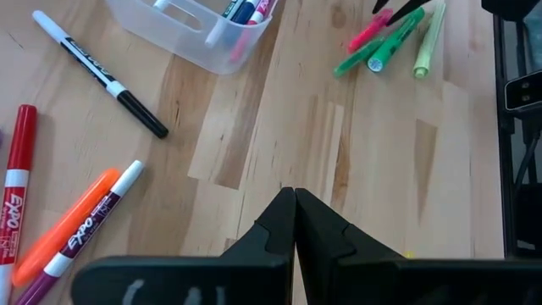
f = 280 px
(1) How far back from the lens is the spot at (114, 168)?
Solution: 20.8 cm
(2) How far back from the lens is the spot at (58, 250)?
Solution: 18.2 cm
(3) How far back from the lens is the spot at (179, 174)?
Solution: 22.2 cm
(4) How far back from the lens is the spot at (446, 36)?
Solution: 36.9 cm
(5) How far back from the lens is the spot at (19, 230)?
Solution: 18.0 cm
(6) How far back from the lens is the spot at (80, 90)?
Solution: 21.3 cm
